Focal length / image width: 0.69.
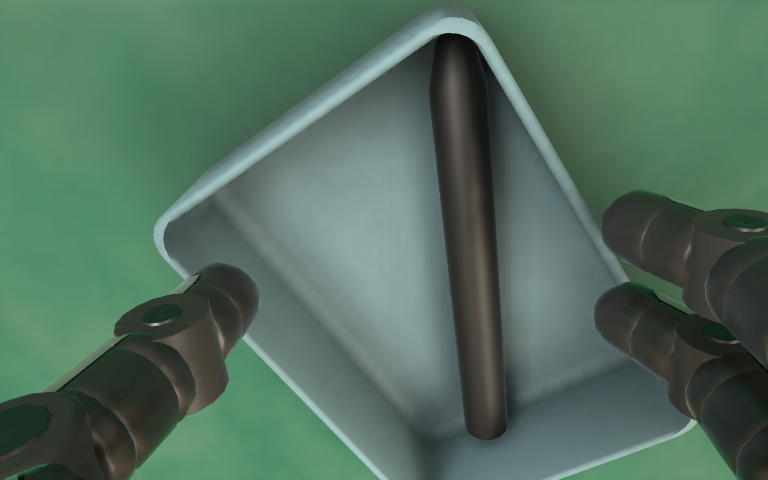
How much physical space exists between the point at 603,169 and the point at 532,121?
0.057 m

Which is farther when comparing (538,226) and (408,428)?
(408,428)

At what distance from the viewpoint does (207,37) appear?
15.5 cm

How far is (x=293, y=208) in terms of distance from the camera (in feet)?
0.577

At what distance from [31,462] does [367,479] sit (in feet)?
0.622

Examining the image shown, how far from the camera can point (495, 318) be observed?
17.3 centimetres

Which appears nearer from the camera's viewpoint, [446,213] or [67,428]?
[67,428]

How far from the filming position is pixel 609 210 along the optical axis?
0.115 m

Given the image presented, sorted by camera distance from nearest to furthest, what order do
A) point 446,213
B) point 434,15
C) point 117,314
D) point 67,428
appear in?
1. point 67,428
2. point 434,15
3. point 446,213
4. point 117,314

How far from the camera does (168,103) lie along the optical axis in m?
0.165

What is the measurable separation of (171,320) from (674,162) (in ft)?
0.481

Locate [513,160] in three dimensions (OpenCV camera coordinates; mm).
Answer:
(39, -24, 163)

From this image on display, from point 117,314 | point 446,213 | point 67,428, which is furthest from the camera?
point 117,314

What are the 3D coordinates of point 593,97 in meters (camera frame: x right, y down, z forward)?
(0.060, -0.041, 0.155)

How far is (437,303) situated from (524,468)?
62 mm

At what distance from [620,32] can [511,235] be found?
0.066m

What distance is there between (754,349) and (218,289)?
10.0cm

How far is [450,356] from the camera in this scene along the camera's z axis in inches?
7.88

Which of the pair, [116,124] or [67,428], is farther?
[116,124]

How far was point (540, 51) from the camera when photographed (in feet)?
0.494

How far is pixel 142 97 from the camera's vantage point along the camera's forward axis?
0.165 meters

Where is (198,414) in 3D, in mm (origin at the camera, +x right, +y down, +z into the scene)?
(-79, 74, 229)

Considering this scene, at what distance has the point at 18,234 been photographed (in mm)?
192
